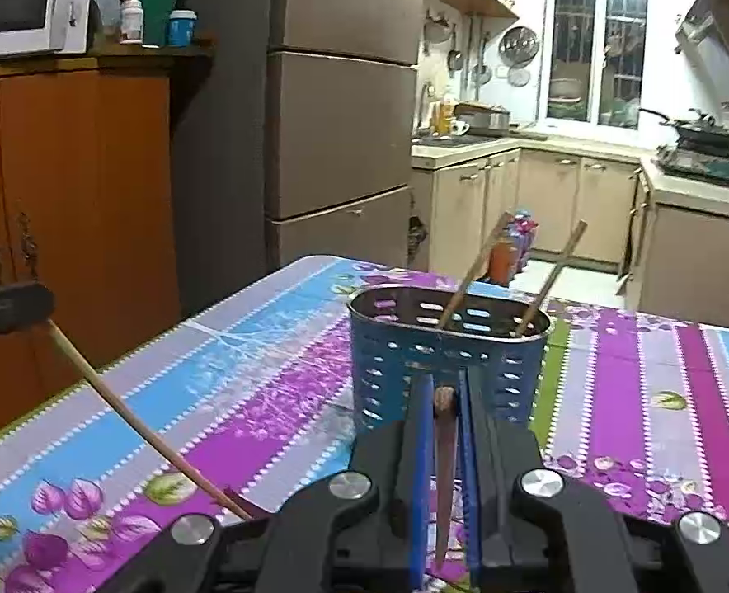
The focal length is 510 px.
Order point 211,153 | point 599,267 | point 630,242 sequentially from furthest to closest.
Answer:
point 599,267 > point 630,242 > point 211,153

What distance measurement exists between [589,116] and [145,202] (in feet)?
10.667

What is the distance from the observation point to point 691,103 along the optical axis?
2687 millimetres

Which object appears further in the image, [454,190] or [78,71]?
[454,190]

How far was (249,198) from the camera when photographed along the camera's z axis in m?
1.073

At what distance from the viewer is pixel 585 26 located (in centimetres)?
302.3

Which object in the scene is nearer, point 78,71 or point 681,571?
point 681,571

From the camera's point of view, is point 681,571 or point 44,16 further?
point 44,16

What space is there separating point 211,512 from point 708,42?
279.8 cm

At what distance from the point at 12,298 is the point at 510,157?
2.966 meters

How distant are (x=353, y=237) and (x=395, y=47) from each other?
51.7 centimetres

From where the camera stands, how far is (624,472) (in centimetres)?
38.8

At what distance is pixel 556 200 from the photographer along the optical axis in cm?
303.5

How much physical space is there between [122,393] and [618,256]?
10.227 ft

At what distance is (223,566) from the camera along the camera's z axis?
0.067 meters

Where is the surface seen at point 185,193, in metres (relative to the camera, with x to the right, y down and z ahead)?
(-0.446, -0.244, 1.179)

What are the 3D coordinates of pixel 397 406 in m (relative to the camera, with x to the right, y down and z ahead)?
(0.024, 0.085, 0.385)

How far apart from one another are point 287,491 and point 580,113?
3.633m

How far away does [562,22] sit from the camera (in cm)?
308.8

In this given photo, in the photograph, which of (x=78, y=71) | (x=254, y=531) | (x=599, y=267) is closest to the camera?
(x=254, y=531)

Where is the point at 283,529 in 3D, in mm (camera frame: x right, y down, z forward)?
(-13, 35, 70)

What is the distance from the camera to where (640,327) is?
2.136 feet

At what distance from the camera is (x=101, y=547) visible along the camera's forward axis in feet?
1.036
